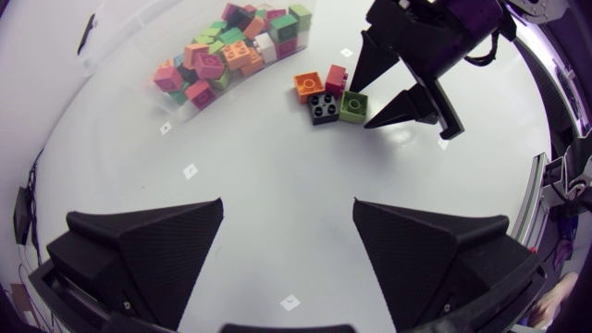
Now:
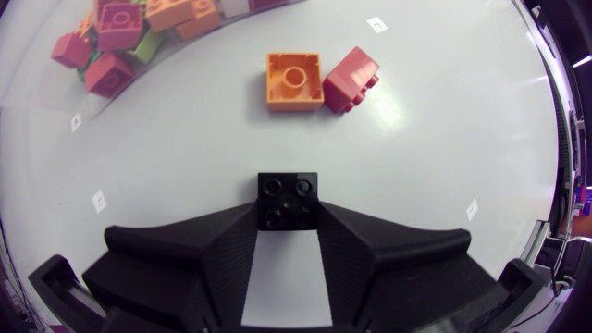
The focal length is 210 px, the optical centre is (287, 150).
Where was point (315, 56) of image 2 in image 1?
[316, 73]
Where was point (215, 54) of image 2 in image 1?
[264, 82]
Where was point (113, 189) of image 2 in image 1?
[203, 163]
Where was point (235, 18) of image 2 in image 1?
[270, 63]
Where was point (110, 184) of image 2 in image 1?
[200, 161]
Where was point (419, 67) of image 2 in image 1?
hidden
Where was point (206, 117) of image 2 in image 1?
[266, 112]
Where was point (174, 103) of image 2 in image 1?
[245, 108]
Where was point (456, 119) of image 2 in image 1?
hidden
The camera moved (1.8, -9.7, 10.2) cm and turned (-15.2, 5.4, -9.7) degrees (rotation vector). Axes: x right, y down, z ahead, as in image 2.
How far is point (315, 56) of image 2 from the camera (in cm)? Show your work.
In image 1: (316, 73)
Lens distortion: too large to triangulate
Depth by eye ≈ 11.6 cm
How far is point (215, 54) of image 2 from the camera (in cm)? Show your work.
In image 1: (264, 82)
Lens distortion: too large to triangulate
Depth by eye ≈ 13.5 cm
